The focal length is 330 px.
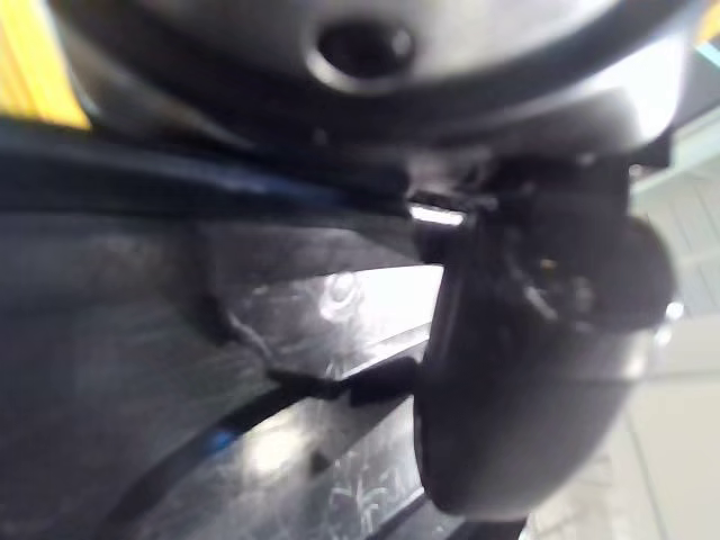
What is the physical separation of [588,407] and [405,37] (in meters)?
0.061

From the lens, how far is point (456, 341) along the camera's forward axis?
0.209 ft

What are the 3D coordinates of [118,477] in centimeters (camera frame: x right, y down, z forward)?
(-5.0, 3.8, 6.6)

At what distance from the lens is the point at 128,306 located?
6.1cm

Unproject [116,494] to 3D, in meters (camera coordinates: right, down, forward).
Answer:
(-0.051, 0.041, 0.067)

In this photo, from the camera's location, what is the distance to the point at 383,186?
2.45 inches

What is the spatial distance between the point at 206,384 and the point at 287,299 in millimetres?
24

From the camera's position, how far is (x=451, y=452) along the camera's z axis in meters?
0.068

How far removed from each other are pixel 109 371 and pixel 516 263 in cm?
7.4

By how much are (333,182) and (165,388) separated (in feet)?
0.173

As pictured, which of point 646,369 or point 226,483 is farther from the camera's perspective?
point 226,483

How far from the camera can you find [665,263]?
48 mm

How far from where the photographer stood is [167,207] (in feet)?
0.190

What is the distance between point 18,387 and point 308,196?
58 mm

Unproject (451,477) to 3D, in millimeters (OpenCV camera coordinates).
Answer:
(16, 40, 70)

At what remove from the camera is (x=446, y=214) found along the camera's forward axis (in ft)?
0.248

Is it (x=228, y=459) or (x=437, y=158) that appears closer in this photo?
(x=437, y=158)

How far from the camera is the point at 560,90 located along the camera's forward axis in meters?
0.047

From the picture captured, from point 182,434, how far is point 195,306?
0.028 metres

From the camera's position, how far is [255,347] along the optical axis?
77 mm
